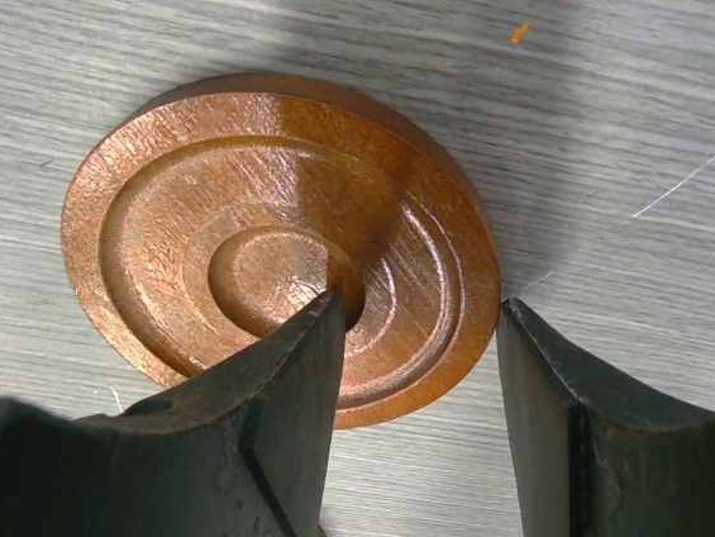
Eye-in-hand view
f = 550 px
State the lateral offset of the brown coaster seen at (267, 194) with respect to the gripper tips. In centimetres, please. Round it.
My estimate is 3cm left.
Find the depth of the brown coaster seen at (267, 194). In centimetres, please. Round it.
Approximately 13cm.
